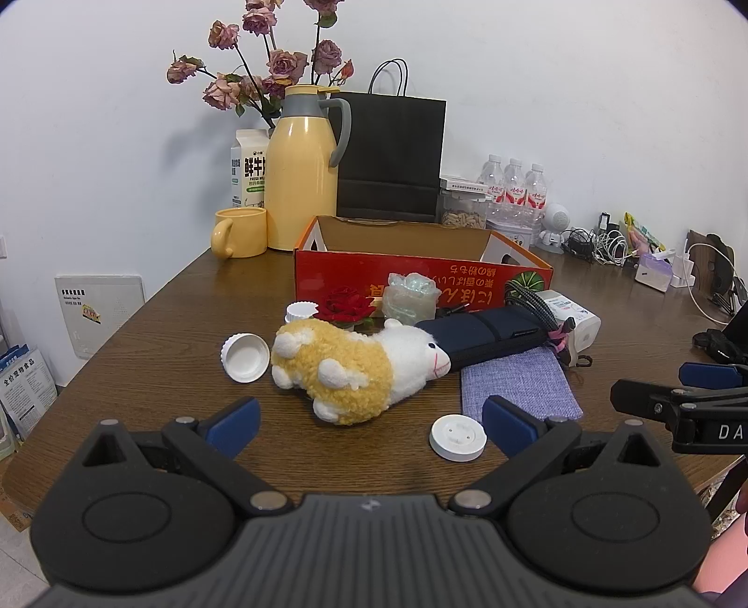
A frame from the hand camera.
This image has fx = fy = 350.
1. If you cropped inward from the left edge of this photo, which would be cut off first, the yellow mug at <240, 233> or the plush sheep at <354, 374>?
the yellow mug
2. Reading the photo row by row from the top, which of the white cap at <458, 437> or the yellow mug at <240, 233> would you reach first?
the yellow mug
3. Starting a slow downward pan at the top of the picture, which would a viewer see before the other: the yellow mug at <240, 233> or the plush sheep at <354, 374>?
the yellow mug
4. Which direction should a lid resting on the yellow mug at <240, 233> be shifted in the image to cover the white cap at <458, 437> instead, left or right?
right
